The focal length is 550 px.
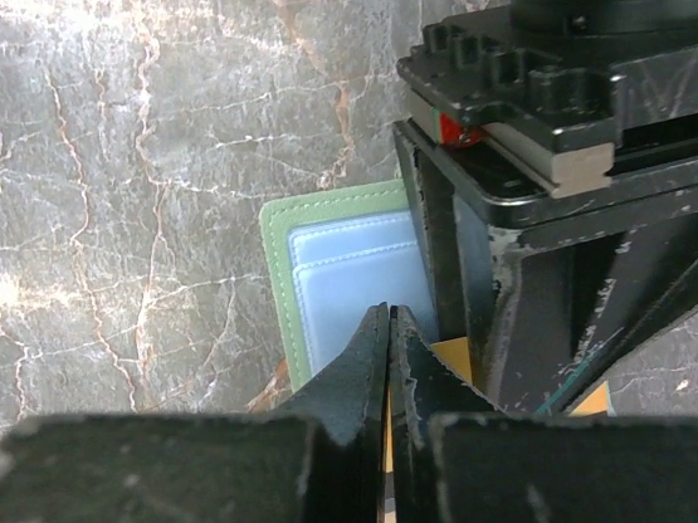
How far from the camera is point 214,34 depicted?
153mm

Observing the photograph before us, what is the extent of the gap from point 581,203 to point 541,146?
0.013m

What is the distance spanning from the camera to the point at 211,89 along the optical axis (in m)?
0.154

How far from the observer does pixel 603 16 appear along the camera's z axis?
8.7 centimetres

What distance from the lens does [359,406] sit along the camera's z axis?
0.263 feet

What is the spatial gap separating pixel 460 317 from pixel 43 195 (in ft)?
0.385

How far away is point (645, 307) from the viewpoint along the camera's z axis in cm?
11.4

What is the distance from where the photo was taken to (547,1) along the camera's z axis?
0.309 ft

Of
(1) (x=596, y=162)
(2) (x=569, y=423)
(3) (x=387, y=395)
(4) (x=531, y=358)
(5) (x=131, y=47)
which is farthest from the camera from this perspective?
(5) (x=131, y=47)

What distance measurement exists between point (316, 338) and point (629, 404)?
11.5 cm

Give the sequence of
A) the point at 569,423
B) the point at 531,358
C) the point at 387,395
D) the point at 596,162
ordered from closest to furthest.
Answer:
the point at 569,423
the point at 596,162
the point at 387,395
the point at 531,358

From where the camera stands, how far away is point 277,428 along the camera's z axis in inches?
1.34

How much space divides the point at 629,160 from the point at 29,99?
14.6 cm

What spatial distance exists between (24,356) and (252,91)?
95mm

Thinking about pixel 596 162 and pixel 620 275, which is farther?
pixel 620 275

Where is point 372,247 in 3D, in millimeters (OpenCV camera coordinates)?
(8, -4, 163)

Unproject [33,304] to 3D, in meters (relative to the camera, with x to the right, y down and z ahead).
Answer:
(-0.084, 0.012, 0.153)

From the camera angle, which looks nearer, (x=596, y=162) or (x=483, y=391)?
(x=596, y=162)

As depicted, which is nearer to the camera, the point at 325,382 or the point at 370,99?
the point at 325,382

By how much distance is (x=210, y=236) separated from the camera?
0.519ft

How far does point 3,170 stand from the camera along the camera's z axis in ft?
0.488

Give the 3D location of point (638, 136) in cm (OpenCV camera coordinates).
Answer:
(4.9, -2.1, 8.8)

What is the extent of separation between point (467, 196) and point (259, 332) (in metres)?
0.091
